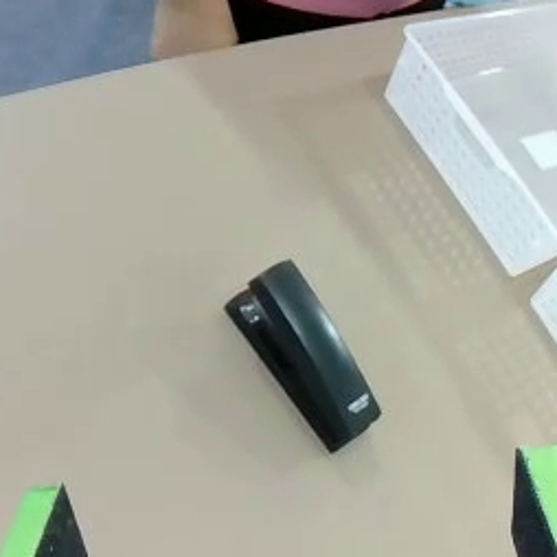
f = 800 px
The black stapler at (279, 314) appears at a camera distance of 470 mm.
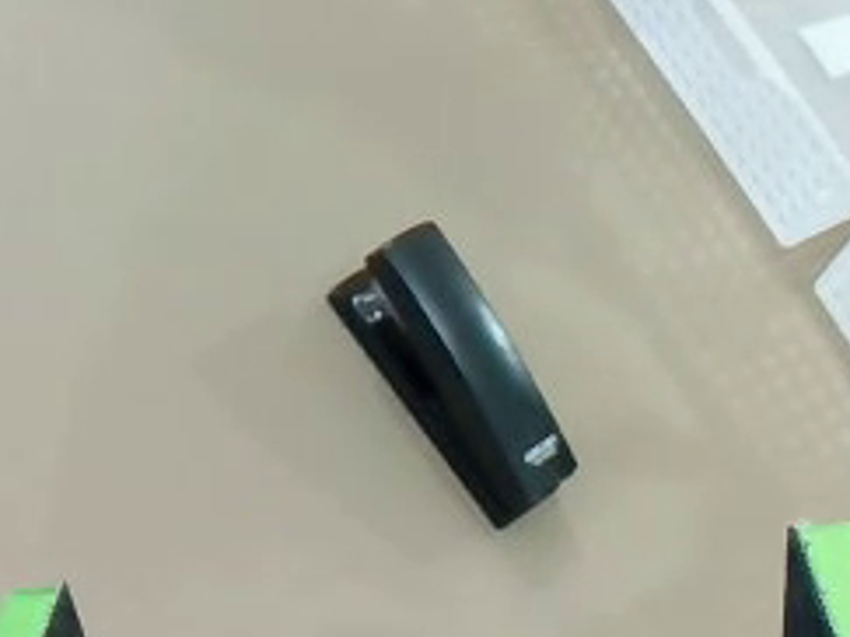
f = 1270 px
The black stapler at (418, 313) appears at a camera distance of 470 mm.
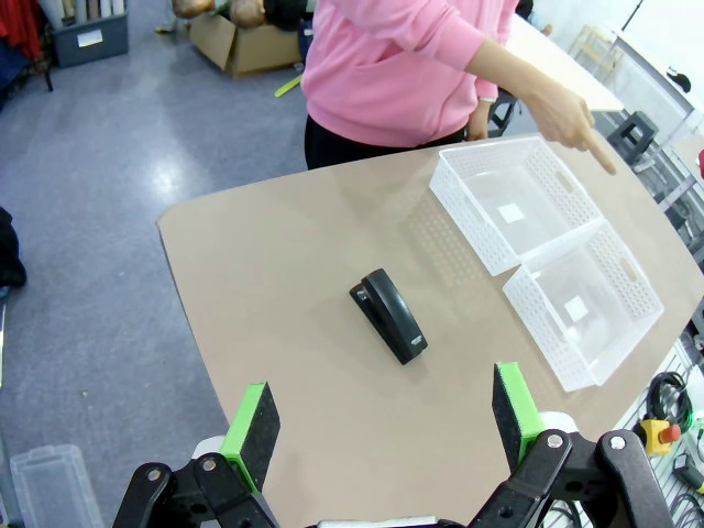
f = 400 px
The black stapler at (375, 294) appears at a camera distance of 470 mm.
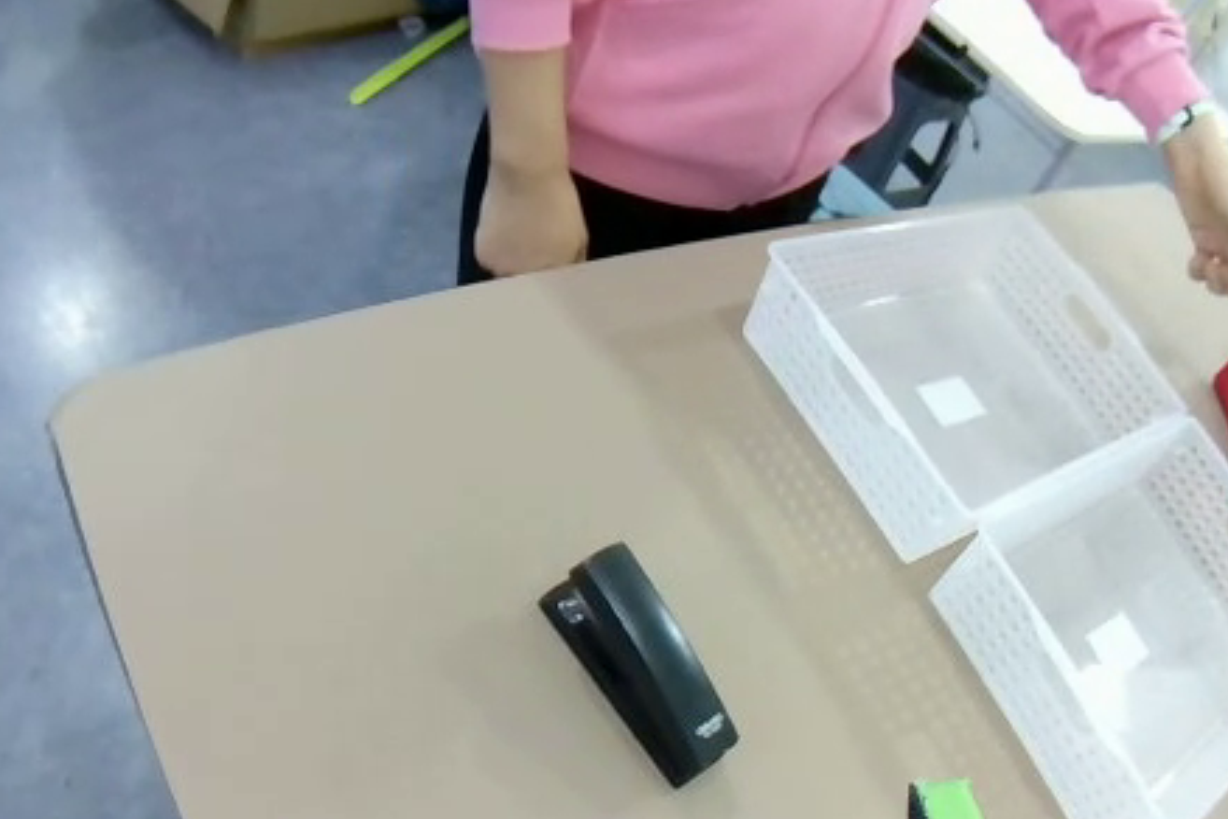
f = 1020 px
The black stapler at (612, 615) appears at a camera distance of 469 mm.
